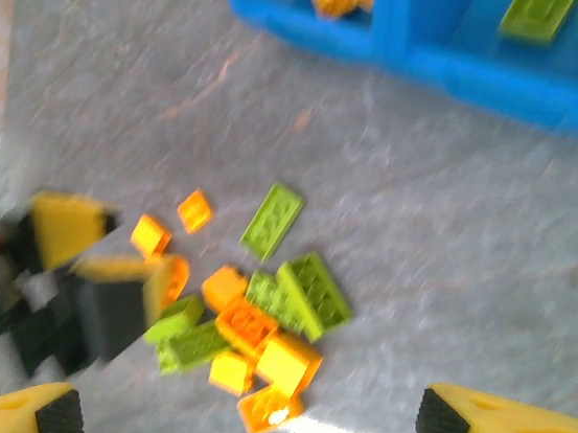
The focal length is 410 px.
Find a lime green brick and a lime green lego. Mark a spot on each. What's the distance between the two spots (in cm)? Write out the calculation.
Lime green brick: pixel (184, 313), depth ≈ 38.7 cm
Lime green lego: pixel (534, 21), depth ≈ 26.0 cm
Offset in the image plane ≈ 32.0 cm
Depth offset = 38.7 − 26.0 = 12.7 cm
Total distance = √(offset in the image plane² + depth offset²) = √(32.0² + 12.7²) = 34.4 cm
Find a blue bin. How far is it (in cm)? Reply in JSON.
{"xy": [507, 81], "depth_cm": 23.5}
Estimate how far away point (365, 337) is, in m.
0.327
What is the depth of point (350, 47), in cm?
29.1
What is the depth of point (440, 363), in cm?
29.6
